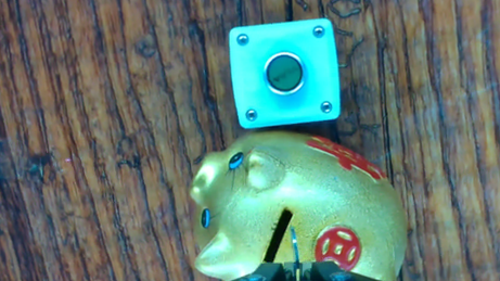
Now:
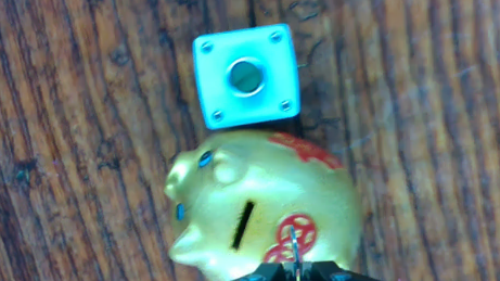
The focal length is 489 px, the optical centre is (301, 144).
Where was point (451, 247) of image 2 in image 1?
[498, 271]
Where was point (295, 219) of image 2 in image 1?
[337, 233]
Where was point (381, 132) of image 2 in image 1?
[424, 142]
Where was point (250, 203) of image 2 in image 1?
[287, 212]
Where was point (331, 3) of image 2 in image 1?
[375, 0]
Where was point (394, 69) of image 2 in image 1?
[441, 74]
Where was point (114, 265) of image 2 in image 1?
[129, 271]
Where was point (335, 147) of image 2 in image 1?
[373, 155]
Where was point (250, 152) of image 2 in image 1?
[286, 156]
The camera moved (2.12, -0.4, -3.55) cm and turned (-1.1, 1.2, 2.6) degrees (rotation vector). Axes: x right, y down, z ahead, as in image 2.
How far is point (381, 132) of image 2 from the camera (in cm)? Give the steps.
Same point in image 1: (424, 142)
Lens distortion: small
Corrected for the turn = (424, 142) rotated by (1.1, -1.2, -2.6) degrees = (413, 127)
Parallax in x = 413 − 381 = 32 px
Pixels from centre = 413 − 301 = 112 px
Depth = (focal length × move right − pixels from centre × move ahead) ÷ parallax = (489 × 2.12 − 112 × (-3.55)) ÷ 32 = (1036.68 − (-397.6)) ÷ 32 = 1434.28 ÷ 32 = 44.8 cm
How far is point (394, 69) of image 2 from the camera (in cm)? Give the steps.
Same point in image 1: (441, 74)
Lens distortion: small
Corrected for the turn = (441, 74) rotated by (1.1, -1.2, -2.6) degrees = (427, 59)
Parallax in x = 427 − 394 = 33 px
Pixels from centre = 427 − 301 = 126 px
Depth = (focal length × move right − pixels from centre × move ahead) ÷ parallax = (489 × 2.12 − 126 × (-3.55)) ÷ 33 = (1036.68 − (-447.3)) ÷ 33 = 1483.98 ÷ 33 = 45.0 cm
